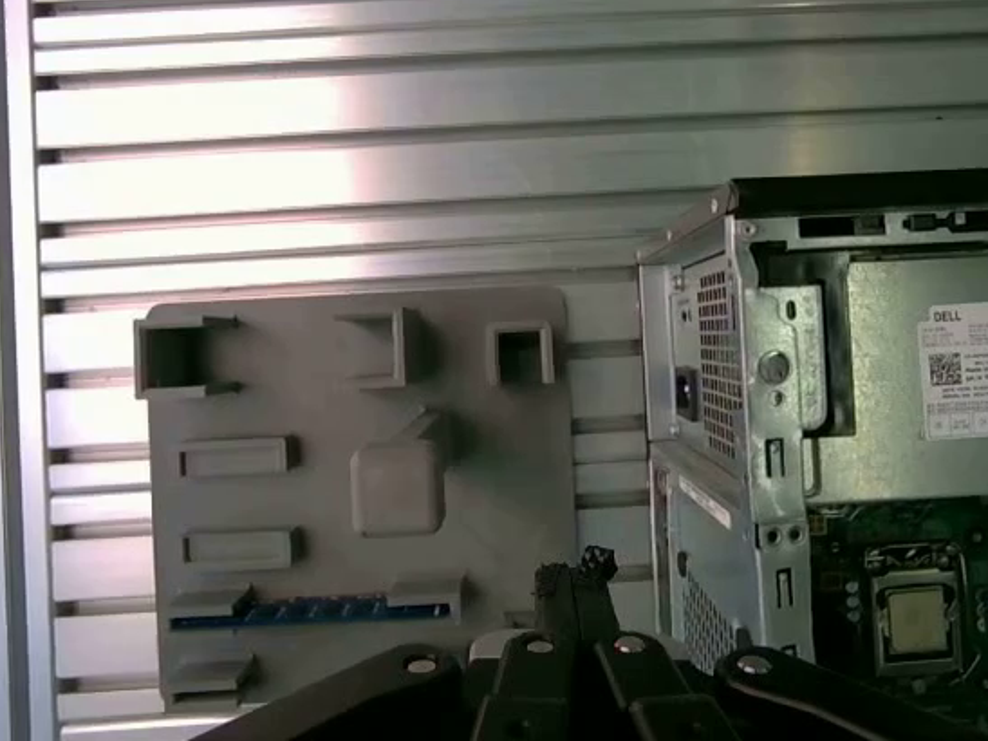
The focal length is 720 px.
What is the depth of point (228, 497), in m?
0.367
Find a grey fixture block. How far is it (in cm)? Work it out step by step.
Position in the image: (354, 487)
Opposite edges: (351, 474), (443, 474)
Size in the image = 443 − 351 = 92 px
Real size ≈ 3.0 cm
Depth = focal length × real size ÷ size in the image = 720 × 3.0 ÷ 92 = 23.5 cm
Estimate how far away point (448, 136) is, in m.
0.384
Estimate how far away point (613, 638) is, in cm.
11.5
